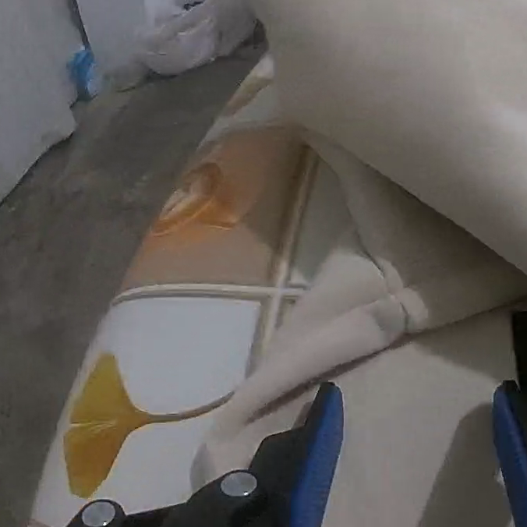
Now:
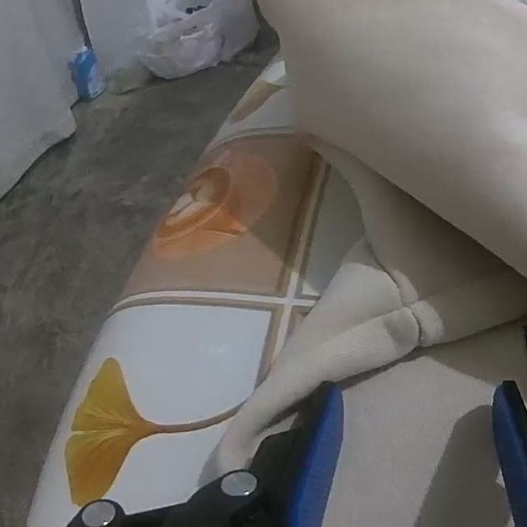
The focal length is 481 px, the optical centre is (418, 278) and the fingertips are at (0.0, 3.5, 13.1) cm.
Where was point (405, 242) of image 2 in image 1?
[392, 231]
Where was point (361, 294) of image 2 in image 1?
[348, 283]
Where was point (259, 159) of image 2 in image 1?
[251, 152]
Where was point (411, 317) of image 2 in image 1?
[397, 305]
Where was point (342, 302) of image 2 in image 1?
[330, 292]
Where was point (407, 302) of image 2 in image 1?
[393, 290]
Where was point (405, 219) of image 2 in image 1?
[392, 208]
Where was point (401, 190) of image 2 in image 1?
[388, 180]
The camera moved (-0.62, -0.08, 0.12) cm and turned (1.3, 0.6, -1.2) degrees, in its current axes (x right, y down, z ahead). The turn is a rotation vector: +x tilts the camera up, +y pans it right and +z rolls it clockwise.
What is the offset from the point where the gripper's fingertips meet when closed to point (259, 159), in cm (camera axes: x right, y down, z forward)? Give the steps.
Match in image 1: (251, 152)
Lens distortion: too large to triangulate
Depth by eye ~ 20.3 cm
Right of the camera ~ -7.1 cm
Down from the camera ~ -5.4 cm
Offset = (right, down, depth) - fingertips = (-7.1, -5.4, 20.3) - (0.0, 3.5, 13.1) = (-7.1, -8.9, 7.2) cm
Between the fingers? no
